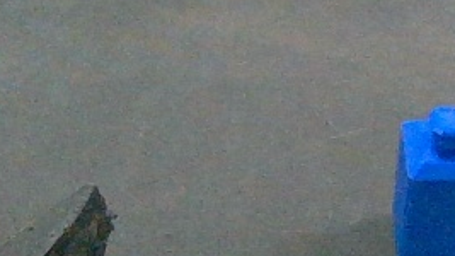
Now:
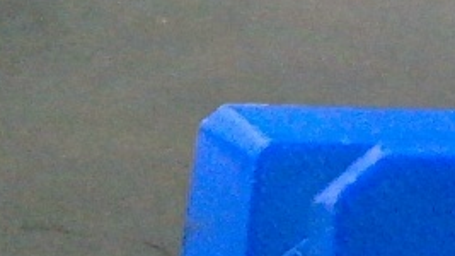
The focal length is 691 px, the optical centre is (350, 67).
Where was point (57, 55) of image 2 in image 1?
[436, 10]
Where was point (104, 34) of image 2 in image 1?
out of view
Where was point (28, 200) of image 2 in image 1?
hidden
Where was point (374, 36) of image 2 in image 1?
out of view
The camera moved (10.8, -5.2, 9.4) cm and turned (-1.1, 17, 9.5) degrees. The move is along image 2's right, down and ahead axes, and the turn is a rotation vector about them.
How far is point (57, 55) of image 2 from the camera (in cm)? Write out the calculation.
Same point in image 1: (436, 10)
Lens distortion: small
Without the rotation = (436, 10) rotated by (1.1, -17, -9.5) degrees = (218, 0)
Parallax in x = 218 - 57 = 161 px
Pixels from centre = 218 - 350 = -132 px
Depth = (focal length * move right - pixels from centre * move ahead) / parallax = (691 * 10.8 - (-132) * 9.4) / 161 = (7462.8 - (-1240.8)) / 161 = 8703.6 / 161 = 54.1 cm
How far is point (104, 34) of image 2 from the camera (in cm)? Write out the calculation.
Same point in image 1: out of view, so can't triangulate
Estimated depth ~ 56.8 cm
